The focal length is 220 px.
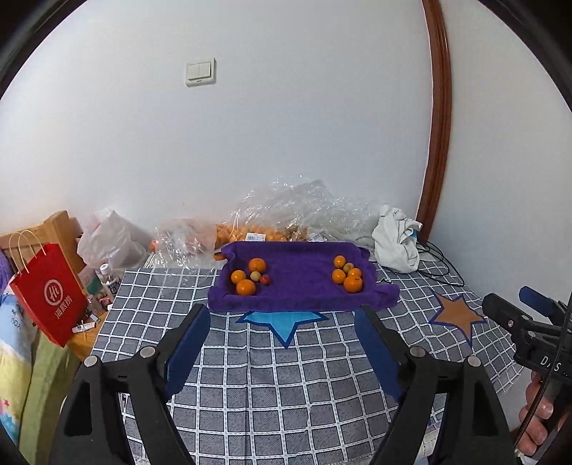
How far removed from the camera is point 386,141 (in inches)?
23.81

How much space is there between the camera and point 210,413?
24.0 centimetres

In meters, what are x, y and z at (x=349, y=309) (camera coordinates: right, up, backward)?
(0.138, -0.126, -0.426)

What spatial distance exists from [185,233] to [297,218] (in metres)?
0.326

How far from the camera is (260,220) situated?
0.646 meters

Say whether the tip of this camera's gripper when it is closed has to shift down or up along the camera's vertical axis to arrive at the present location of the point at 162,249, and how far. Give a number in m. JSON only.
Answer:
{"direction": "up", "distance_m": 0.031}

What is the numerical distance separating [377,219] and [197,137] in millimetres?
644

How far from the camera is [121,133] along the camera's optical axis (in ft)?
1.625

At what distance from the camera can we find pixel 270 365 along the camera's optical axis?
0.320m

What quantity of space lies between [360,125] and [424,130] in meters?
0.271

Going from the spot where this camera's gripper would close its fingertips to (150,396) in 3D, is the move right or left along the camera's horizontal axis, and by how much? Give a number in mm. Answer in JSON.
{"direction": "left", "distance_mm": 42}

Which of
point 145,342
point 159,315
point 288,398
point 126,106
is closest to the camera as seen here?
point 288,398

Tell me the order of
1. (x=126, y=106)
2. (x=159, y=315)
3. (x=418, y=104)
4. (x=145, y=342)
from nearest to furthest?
(x=145, y=342)
(x=159, y=315)
(x=126, y=106)
(x=418, y=104)

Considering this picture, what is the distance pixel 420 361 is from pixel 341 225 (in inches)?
24.74

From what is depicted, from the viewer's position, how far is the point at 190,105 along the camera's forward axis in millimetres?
497

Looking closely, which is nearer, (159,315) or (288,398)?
(288,398)

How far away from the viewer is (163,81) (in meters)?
0.439

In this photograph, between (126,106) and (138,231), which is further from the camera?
(138,231)

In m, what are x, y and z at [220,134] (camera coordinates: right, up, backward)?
(-0.179, 0.326, -0.558)

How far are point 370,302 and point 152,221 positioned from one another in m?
0.710

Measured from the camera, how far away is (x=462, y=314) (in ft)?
1.259

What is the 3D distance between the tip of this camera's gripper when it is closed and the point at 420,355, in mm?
84

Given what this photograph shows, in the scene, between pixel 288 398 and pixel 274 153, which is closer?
pixel 288 398

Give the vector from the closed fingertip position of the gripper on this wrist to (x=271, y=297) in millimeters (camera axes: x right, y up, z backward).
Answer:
(-21, -59, -281)

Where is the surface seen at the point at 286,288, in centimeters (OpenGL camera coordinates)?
(0.9, -9.0, -47.7)

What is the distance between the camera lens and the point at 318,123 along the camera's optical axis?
0.568 m

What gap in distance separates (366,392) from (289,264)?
1.167 ft
